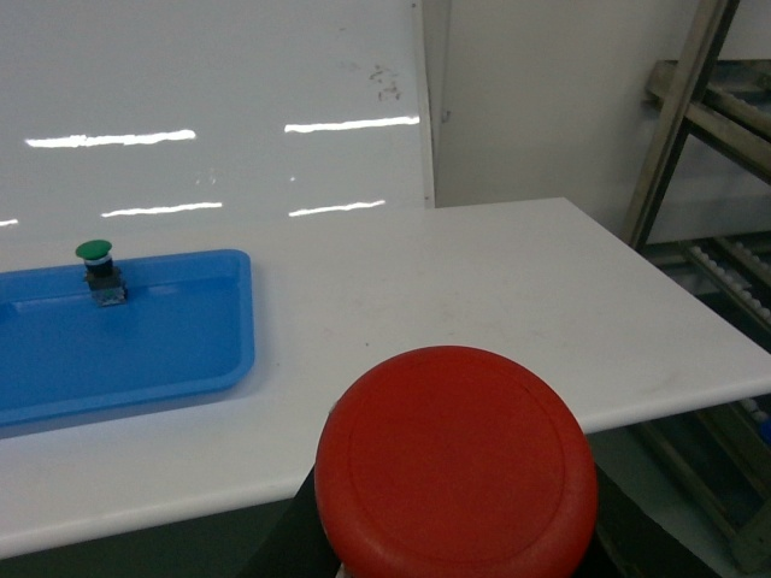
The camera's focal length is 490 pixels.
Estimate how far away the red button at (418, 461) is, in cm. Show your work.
Physical span ≈ 3.9 cm
Endpoints: (316, 461), (593, 461)
Apparent span = 593 - 316 = 277 px
Distance = focal length · physical span / apparent span = 490 · 3.9 / 277 = 6.9 cm
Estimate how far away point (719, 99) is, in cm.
103.7
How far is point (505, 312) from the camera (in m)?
0.619
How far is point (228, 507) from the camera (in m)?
0.398
